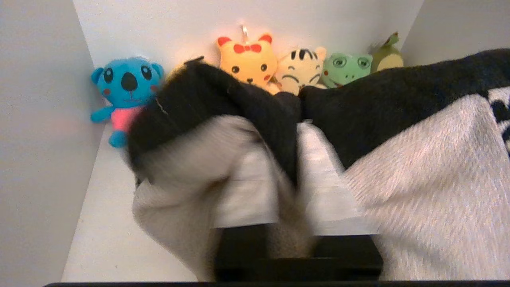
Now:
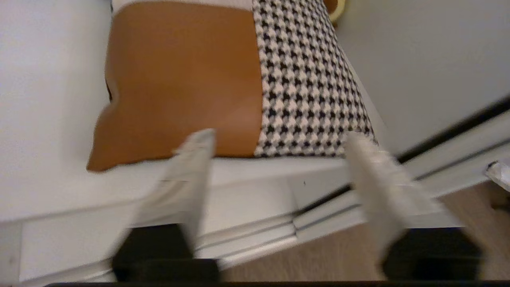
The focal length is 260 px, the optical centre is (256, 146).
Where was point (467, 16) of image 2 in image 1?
out of view
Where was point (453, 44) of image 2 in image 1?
out of view
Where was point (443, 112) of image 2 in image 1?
out of view
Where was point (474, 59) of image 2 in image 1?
out of view
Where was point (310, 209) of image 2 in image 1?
out of view
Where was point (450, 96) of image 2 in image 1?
out of view
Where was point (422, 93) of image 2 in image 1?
out of view
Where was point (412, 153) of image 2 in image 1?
out of view
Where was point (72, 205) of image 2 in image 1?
out of view
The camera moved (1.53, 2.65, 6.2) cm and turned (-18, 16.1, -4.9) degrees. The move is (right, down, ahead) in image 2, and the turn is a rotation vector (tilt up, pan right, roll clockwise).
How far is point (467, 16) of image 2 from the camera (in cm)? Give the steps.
Match in image 1: out of view, so can't triangulate
Estimated depth ≈ 42.3 cm
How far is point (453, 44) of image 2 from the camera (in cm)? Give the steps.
Match in image 1: out of view, so can't triangulate
Estimated depth ≈ 44.3 cm
